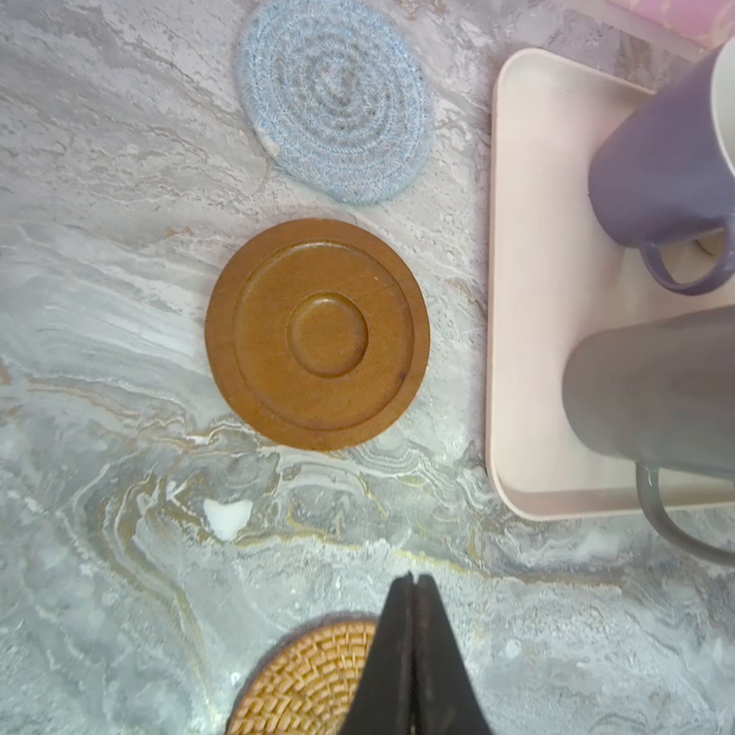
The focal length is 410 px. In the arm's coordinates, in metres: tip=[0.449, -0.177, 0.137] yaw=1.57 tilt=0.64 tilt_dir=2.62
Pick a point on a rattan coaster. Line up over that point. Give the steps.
Rattan coaster: pixel (298, 695)
Going straight down, the gripper lands at: (324, 486)
Gap right in the image ≈ -0.011 m
Gap up in the image ≈ -0.090 m
Image right, in the arm's axes = (cos(yaw), sin(yaw)) = (cos(1.57), sin(1.57)) = (0.001, 1.000)
Image up, in the arm's axes = (-sin(yaw), cos(yaw)) = (-1.000, 0.001)
Move = gap right × image right + gap up × image up = -0.011 × (0.001, 1.000) + (-0.090) × (-1.000, 0.001) = (0.090, -0.011) m
New position = tip + move = (0.449, -0.177) + (0.090, -0.011) = (0.539, -0.188) m
Distance to move = √(0.090² + (-0.011)²) = 0.091 m
Lined up to begin with (within 0.02 m)? 0.091 ≥ 0.02, so no
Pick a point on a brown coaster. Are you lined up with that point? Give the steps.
Brown coaster: pixel (318, 332)
Going straight down, the gripper lands at: (324, 486)
Gap right in the image ≈ -0.005 m
Gap up in the image ≈ 0.073 m
Image right, in the arm's axes = (cos(yaw), sin(yaw)) = (cos(1.57), sin(1.57)) = (0.001, 1.000)
Image up, in the arm's axes = (-sin(yaw), cos(yaw)) = (-1.000, 0.001)
Move = gap right × image right + gap up × image up = -0.005 × (0.001, 1.000) + 0.073 × (-1.000, 0.001) = (-0.073, -0.005) m
New position = tip + move = (0.449, -0.177) + (-0.073, -0.005) = (0.376, -0.182) m
Distance to move = √((-0.073)² + (-0.005)²) = 0.073 m
Lined up (within 0.02 m)? 0.073 ≥ 0.02, so no
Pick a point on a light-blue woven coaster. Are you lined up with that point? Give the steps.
Light-blue woven coaster: pixel (335, 95)
Going straight down, the gripper lands at: (324, 486)
Gap right in the image ≈ 0.002 m
Gap up in the image ≈ 0.191 m
Image right, in the arm's axes = (cos(yaw), sin(yaw)) = (cos(1.57), sin(1.57)) = (0.001, 1.000)
Image up, in the arm's axes = (-sin(yaw), cos(yaw)) = (-1.000, 0.001)
Move = gap right × image right + gap up × image up = 0.002 × (0.001, 1.000) + 0.191 × (-1.000, 0.001) = (-0.191, 0.002) m
New position = tip + move = (0.449, -0.177) + (-0.191, 0.002) = (0.258, -0.175) m
Distance to move = √((-0.191)² + 0.002²) = 0.191 m
Lined up (within 0.02 m)? 0.191 ≥ 0.02, so no
